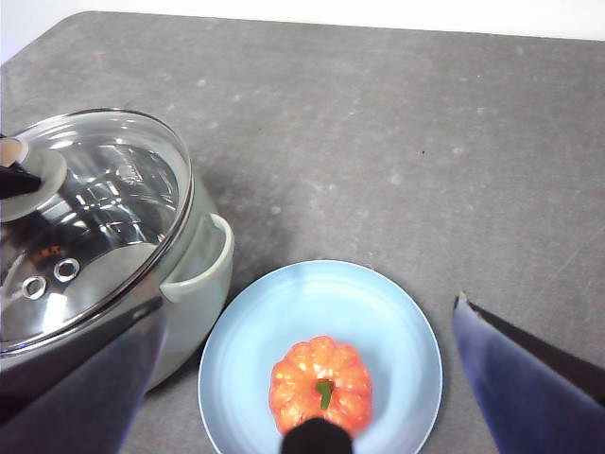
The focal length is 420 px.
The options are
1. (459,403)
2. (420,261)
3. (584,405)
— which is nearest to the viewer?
(584,405)

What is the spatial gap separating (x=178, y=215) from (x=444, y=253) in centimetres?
26.2

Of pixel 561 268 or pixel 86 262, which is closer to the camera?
pixel 561 268

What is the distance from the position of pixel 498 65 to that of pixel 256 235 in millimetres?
427

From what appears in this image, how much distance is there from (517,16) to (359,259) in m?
0.477

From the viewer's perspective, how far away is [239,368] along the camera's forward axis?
0.375 meters

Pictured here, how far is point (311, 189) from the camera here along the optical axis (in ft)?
1.658

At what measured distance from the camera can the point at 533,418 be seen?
9.3 cm

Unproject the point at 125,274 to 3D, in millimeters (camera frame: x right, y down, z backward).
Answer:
(-183, 49, -424)

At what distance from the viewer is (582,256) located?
40.8 cm

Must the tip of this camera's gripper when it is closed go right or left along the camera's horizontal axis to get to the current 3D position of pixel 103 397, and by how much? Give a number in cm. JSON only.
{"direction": "left", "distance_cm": 4.6}

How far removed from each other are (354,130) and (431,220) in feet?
0.579

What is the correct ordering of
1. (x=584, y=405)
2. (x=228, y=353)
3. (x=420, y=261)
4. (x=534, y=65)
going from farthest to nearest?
(x=534, y=65) > (x=420, y=261) > (x=228, y=353) > (x=584, y=405)

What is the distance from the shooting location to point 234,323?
0.390 meters

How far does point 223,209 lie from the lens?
502 millimetres

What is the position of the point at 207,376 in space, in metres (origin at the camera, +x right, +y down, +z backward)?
(-0.086, 0.127, -0.359)

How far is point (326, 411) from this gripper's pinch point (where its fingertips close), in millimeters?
193

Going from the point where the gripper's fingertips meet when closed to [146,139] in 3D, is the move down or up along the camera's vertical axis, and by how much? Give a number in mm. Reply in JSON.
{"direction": "up", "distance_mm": 104}

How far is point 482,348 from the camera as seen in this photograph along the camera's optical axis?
11.2 centimetres

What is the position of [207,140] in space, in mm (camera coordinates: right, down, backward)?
(-141, -117, -585)

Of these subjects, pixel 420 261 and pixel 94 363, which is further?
pixel 420 261

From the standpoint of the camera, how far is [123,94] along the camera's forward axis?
2.232ft

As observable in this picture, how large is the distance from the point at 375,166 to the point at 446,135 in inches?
3.99

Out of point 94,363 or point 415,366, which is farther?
point 415,366

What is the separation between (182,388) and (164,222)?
0.522ft

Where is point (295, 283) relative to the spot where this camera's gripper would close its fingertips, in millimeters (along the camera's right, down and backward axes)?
(-14, 30, -278)

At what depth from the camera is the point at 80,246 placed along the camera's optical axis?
0.430m
